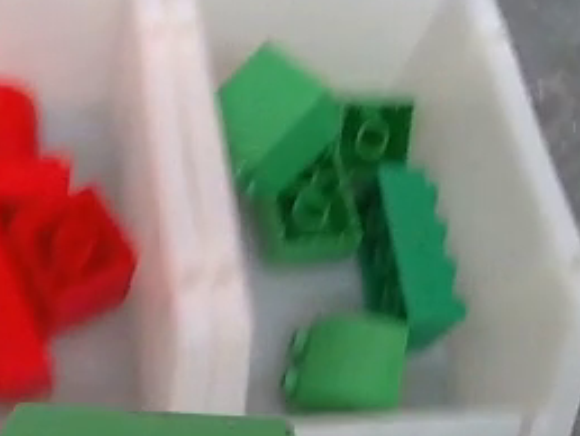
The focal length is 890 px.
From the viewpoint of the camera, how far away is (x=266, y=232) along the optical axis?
333 mm

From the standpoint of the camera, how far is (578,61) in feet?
1.475

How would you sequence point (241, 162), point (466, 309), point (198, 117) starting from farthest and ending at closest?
point (466, 309) → point (241, 162) → point (198, 117)

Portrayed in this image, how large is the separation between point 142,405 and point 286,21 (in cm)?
14.9

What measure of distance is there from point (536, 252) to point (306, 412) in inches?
3.66

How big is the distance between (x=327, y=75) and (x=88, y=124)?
0.096 meters

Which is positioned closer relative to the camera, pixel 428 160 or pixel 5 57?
pixel 5 57

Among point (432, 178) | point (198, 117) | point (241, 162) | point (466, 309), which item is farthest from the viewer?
point (432, 178)

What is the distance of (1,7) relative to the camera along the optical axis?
298 mm

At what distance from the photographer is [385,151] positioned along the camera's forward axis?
1.208ft

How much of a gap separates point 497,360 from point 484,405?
20 mm

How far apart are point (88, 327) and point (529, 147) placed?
0.529 ft

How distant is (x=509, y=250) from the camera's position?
0.310 meters

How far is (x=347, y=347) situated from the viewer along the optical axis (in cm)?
30.7

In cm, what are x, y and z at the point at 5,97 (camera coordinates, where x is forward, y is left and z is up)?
(32.2, 10.7, 4.6)

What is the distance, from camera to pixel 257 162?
1.003 ft

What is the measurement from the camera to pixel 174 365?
246 mm

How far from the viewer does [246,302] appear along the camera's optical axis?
0.817ft

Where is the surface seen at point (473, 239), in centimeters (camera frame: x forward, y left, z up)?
(32.8, -6.3, -0.8)

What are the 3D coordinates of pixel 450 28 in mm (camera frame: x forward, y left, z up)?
(342, -57, 69)

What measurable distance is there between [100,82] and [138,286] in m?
0.091

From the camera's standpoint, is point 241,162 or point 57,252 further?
point 241,162

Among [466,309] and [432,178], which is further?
[432,178]
